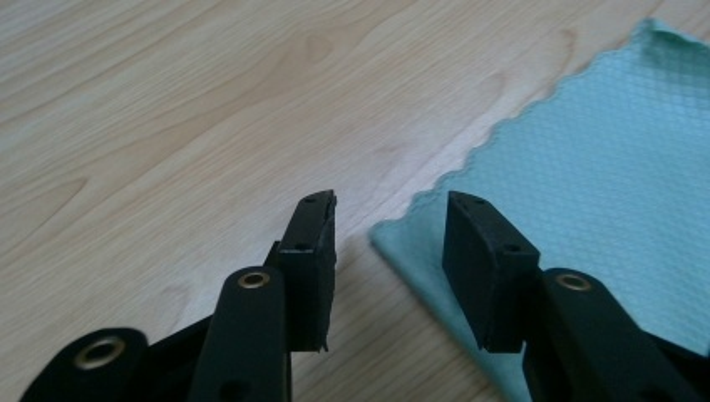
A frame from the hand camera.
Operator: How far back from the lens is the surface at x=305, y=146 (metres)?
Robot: 0.134 metres
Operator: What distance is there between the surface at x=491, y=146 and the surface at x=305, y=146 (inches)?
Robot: 2.6 inches
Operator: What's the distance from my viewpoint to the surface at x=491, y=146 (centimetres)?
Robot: 12.4 centimetres
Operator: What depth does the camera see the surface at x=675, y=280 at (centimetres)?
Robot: 10.1 centimetres
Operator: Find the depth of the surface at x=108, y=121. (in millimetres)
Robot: 150 millimetres
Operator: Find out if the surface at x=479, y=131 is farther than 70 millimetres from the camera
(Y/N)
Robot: Y
